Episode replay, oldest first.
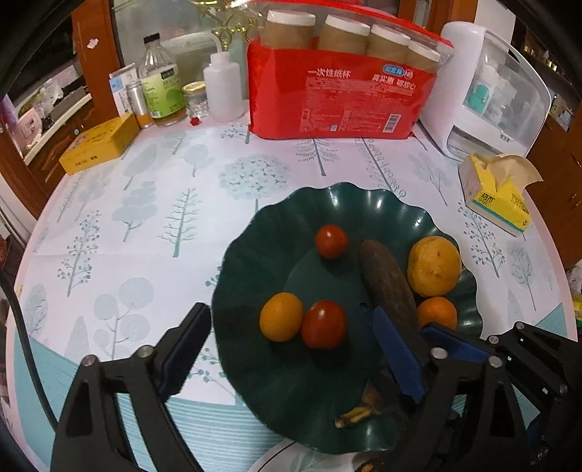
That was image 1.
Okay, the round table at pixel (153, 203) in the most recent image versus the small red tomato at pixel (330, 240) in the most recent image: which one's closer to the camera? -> The small red tomato
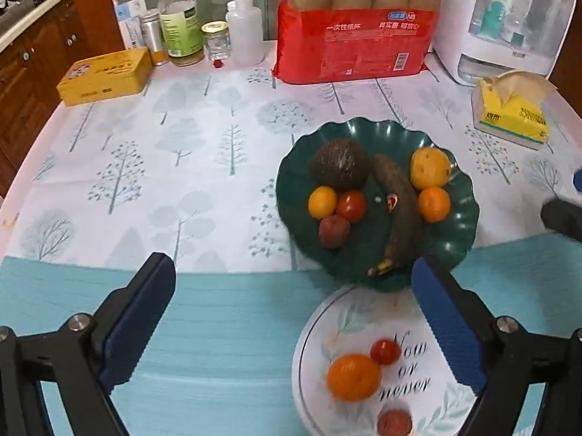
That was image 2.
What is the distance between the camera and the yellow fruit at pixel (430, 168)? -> About 33.9 cm
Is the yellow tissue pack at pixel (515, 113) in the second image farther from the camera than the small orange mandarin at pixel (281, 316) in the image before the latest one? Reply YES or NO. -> YES
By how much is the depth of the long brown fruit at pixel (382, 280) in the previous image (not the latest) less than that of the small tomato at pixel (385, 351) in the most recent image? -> 7.8 cm
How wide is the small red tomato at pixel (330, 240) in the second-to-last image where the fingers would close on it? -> About 2.9 cm
